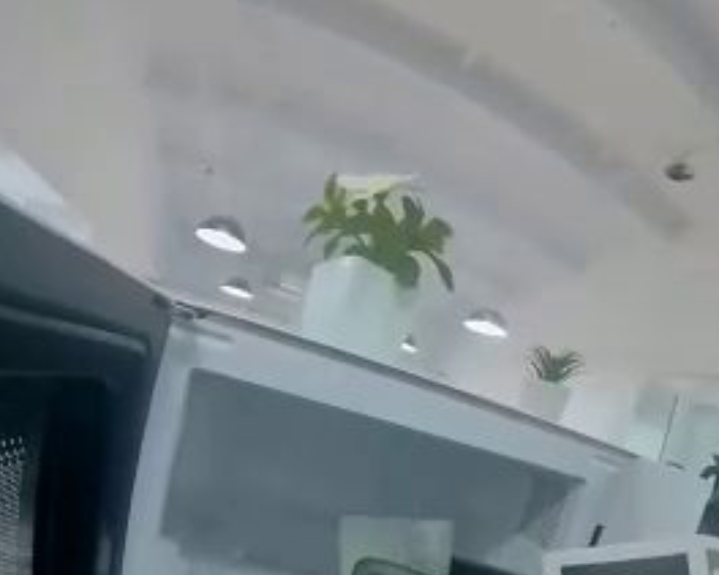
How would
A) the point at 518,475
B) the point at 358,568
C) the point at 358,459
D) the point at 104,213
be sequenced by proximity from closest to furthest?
the point at 358,568, the point at 518,475, the point at 358,459, the point at 104,213

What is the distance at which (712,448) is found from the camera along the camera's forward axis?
3597mm

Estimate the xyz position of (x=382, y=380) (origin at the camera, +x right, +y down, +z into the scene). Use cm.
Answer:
(1.3, 5.1, 22.8)

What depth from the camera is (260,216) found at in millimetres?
5591

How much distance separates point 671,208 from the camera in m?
3.334

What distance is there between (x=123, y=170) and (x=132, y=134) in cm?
51.6

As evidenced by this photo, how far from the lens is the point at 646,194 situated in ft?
11.113

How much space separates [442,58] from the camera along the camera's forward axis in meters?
3.230

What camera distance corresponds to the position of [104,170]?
4406 millimetres

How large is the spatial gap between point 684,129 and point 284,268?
5059 millimetres

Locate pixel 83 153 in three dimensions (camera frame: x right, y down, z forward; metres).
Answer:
(-2.791, -1.515, 4.090)

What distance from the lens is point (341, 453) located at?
46.1 centimetres

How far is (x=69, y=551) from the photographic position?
13.1 centimetres

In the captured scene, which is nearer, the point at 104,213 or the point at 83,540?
the point at 83,540

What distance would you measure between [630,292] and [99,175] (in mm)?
5865

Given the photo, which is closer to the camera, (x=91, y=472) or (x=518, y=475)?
(x=91, y=472)

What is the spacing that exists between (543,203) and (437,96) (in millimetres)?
1488

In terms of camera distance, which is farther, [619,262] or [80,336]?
[619,262]

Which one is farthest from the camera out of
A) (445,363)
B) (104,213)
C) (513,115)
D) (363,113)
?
(445,363)

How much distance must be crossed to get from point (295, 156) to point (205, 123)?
100.0 cm

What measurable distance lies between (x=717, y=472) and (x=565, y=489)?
43.27 inches

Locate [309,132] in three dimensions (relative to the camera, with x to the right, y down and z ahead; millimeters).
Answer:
(-512, -1575, 4352)

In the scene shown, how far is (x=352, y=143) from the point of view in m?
4.340
